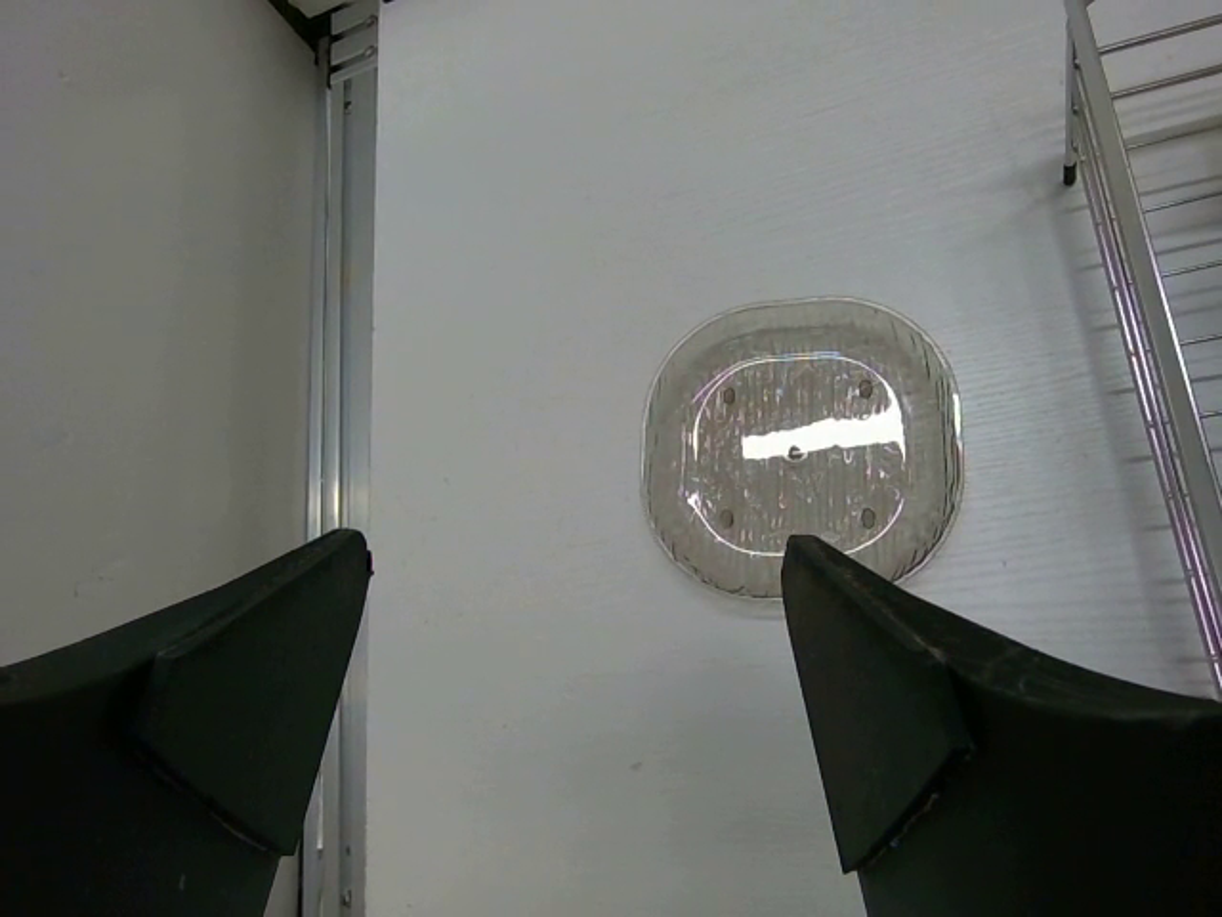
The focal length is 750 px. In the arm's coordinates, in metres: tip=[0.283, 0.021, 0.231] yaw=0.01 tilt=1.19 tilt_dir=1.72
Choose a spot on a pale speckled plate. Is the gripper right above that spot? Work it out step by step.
Pale speckled plate: at (804, 415)
Spot straight below the gripper: (741, 626)
Offset right in the picture ~ 0.037 m
Offset up in the picture ~ 0.098 m
Picture right, in the arm's axes = (cos(yaw), sin(yaw)) = (cos(0.01), sin(0.01)) = (1.000, 0.010)
Picture up, in the arm's axes = (-sin(yaw), cos(yaw)) = (-0.010, 1.000)
Move = offset right * picture right + offset up * picture up = 0.037 * (1.000, 0.010) + 0.098 * (-0.010, 1.000) = (0.036, 0.098) m
Goal = tip + move = (0.283, 0.021) + (0.036, 0.098) = (0.319, 0.119) m
Length of the move = sqrt(0.036**2 + 0.098**2) = 0.104 m
Lined up (within 0.02 m)? 0.104 >= 0.02, so no
